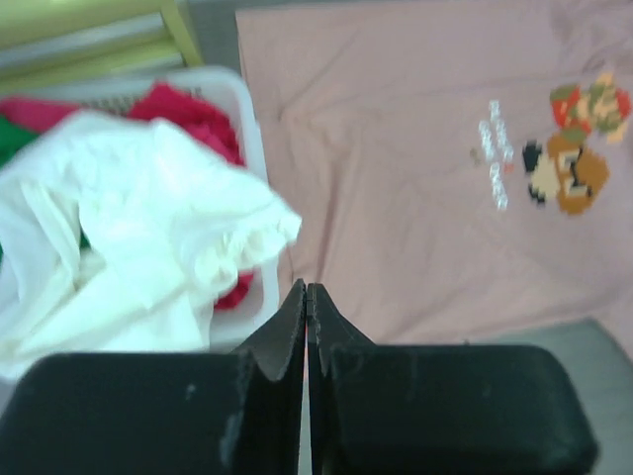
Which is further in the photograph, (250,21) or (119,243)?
(250,21)

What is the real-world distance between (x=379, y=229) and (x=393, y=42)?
0.250 m

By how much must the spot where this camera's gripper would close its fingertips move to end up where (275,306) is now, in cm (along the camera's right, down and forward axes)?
(-3.5, 4.3, 20.6)

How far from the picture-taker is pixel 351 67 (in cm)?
50.1

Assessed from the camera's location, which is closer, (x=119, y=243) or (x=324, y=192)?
(x=119, y=243)

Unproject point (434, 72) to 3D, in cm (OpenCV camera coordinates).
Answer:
(15.3, -21.8, 50.5)

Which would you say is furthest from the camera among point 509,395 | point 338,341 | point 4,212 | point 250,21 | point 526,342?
point 250,21

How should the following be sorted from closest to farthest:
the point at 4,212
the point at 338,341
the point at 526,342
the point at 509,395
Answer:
the point at 509,395 < the point at 338,341 < the point at 4,212 < the point at 526,342

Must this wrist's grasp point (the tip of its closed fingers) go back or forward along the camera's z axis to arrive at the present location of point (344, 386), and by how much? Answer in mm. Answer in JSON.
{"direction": "back", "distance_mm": 114}

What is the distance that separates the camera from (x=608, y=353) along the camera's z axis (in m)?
0.471

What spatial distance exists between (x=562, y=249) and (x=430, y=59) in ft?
0.970

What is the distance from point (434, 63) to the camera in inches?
19.94

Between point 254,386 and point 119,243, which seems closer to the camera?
point 254,386

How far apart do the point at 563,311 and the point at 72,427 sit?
1.804 ft

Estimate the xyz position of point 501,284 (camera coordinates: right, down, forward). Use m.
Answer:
(0.225, 0.055, 0.472)

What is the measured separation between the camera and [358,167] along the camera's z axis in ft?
1.585

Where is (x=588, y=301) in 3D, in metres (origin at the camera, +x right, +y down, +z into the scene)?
(0.335, 0.076, 0.474)

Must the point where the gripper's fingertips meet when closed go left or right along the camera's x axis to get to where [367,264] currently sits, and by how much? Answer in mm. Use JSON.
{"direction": "right", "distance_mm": 63}

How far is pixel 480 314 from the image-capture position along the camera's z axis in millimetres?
466

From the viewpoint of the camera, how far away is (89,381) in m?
0.032

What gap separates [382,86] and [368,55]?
0.149 ft

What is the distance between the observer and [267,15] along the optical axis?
1.658 ft

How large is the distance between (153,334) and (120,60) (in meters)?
0.280

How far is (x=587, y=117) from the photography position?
50.4cm

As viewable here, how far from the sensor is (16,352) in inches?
12.88

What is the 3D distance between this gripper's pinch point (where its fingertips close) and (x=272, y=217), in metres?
0.198

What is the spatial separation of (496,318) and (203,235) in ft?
1.168
